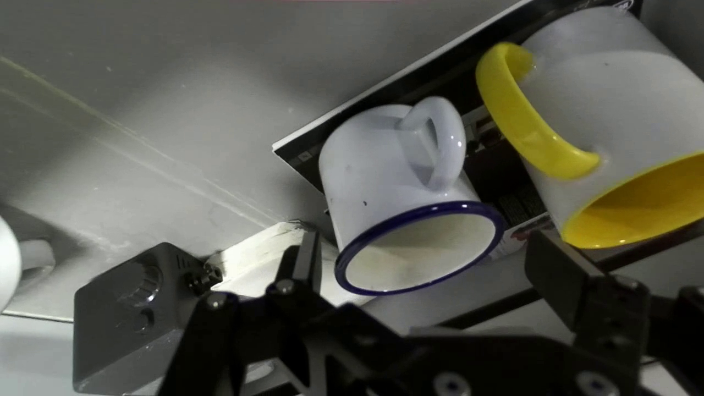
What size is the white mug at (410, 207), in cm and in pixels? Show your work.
Physical span: about 11.1 cm
Edges: (391, 105), (425, 285)
Span in pixels = sqrt((425 - 391)^2 + (285 - 105)^2) = 183 px
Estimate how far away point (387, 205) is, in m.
0.174
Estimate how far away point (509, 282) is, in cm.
38.6
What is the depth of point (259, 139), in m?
0.216
